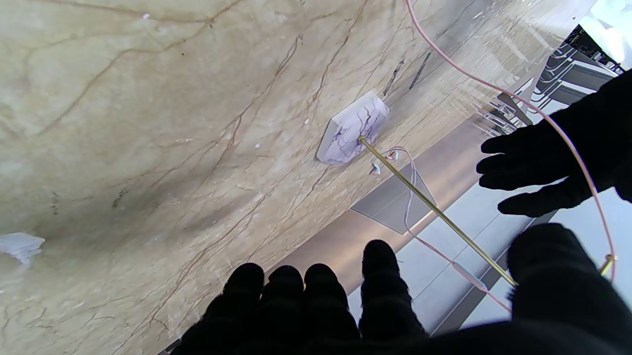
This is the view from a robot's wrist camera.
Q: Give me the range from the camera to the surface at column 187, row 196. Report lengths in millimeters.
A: The surface at column 187, row 196 sits about 208 millimeters away.
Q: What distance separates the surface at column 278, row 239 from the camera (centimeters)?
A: About 42.5 centimeters from the camera.
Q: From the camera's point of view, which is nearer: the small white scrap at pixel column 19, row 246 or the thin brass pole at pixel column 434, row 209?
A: Pretty sure it's the small white scrap.
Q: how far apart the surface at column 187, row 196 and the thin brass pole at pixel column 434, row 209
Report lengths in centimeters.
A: They're about 21.9 centimeters apart.
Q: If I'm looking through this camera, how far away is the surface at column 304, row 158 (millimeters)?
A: The camera is 286 millimeters from the surface at column 304, row 158.
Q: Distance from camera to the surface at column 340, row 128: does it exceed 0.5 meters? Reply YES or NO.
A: NO
